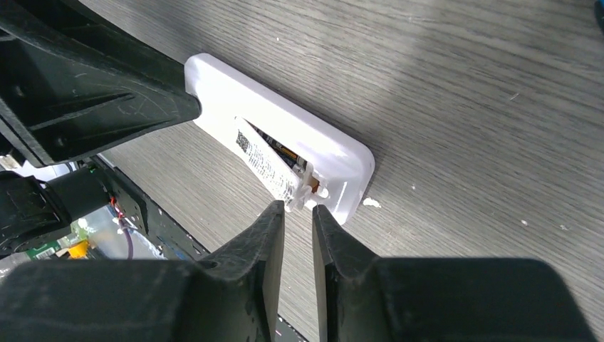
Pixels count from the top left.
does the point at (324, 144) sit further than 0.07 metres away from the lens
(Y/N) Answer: Y
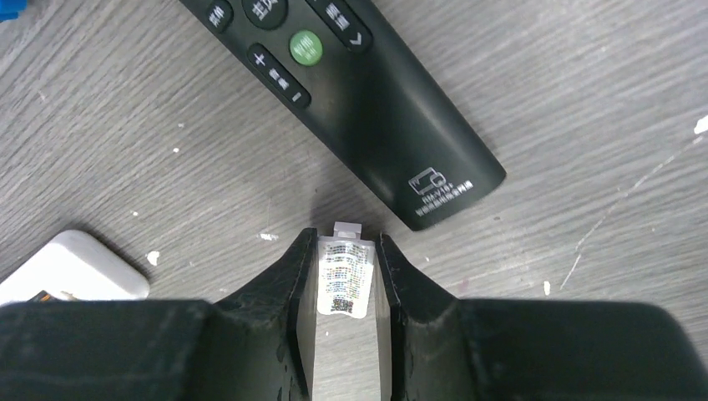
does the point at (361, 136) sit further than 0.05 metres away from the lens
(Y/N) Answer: Y
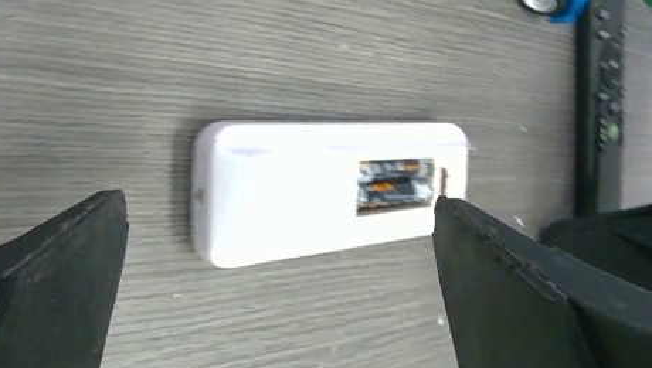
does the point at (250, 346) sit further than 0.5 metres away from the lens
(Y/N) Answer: N
